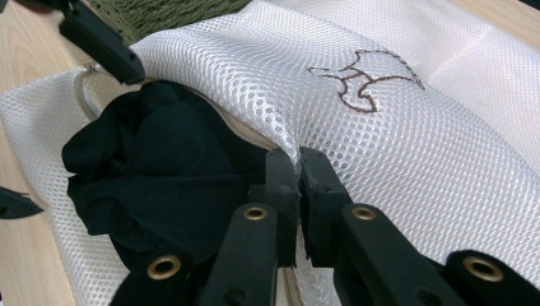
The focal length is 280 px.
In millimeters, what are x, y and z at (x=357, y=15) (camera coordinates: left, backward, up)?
(-100, -314, 156)

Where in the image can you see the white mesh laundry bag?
[408,126]

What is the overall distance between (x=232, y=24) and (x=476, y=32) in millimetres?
276

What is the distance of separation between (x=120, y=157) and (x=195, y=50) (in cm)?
6.1

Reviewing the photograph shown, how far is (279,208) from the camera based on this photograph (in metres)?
0.076

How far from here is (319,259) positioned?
77 millimetres

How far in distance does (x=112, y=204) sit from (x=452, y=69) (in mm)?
334

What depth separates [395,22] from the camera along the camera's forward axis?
312 mm

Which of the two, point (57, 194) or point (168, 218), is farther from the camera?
point (57, 194)

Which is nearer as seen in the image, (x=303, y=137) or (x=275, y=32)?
(x=303, y=137)

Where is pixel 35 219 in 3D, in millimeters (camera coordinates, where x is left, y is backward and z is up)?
(186, -218, -53)

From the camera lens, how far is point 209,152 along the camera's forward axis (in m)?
0.113

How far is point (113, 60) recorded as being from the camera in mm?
142

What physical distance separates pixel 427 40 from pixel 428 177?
21.9 centimetres

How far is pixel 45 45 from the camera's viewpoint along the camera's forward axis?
316 mm

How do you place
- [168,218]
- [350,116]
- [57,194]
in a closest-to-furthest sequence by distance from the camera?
[168,218], [350,116], [57,194]

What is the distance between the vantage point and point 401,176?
0.497ft

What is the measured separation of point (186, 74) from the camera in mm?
136
